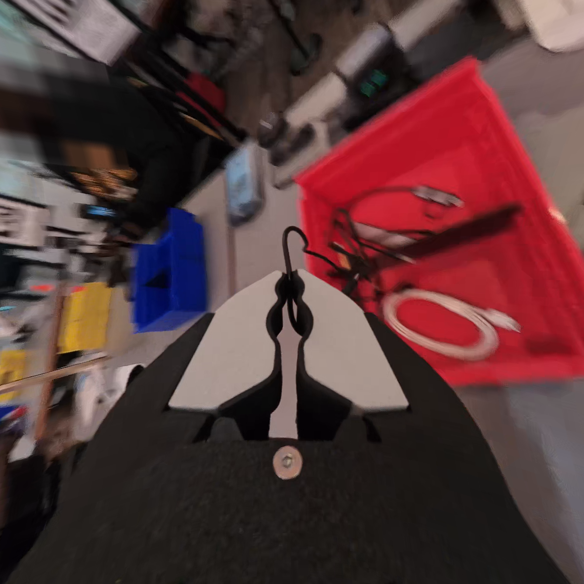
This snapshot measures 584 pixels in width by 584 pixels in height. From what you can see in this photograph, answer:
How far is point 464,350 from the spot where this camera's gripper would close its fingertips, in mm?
246

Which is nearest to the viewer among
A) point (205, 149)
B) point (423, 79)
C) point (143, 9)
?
point (423, 79)

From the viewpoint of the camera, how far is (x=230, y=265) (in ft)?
1.92

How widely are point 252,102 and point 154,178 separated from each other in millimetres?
1451

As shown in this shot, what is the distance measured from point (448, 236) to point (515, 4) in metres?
0.32

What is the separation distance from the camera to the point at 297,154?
0.50 m

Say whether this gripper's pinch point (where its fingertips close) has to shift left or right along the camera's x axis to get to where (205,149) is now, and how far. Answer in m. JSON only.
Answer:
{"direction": "left", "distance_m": 0.308}

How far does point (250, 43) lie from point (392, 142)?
98.95 inches

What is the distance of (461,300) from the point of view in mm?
287

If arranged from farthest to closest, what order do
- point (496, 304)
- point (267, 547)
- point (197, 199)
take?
point (197, 199) > point (496, 304) > point (267, 547)

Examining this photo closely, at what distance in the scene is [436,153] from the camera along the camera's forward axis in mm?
322

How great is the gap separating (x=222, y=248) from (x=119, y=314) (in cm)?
69.2

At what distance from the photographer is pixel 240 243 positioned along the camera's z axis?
57.0 centimetres

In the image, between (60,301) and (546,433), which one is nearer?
(546,433)

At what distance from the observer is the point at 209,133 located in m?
1.04

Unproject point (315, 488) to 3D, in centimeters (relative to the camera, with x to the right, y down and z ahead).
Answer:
(0.4, 3.6, 4.5)

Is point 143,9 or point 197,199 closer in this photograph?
point 197,199

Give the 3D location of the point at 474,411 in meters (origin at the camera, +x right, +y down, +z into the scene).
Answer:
(0.199, 0.130, 0.268)

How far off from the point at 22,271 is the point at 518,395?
386.0cm

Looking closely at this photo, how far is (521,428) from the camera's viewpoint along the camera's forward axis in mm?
243

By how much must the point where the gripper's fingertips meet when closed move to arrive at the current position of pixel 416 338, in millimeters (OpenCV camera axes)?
(155, 67, 159)

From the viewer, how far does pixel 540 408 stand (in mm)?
237

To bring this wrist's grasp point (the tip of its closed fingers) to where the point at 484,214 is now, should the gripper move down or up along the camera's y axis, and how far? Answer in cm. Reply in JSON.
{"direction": "up", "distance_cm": 6.1}

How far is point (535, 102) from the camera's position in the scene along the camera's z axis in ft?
0.91

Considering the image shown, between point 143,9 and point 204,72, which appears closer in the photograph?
point 143,9

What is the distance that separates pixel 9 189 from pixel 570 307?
5.39 metres

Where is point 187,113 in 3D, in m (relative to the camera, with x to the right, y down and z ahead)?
(-0.405, -0.691, 0.950)
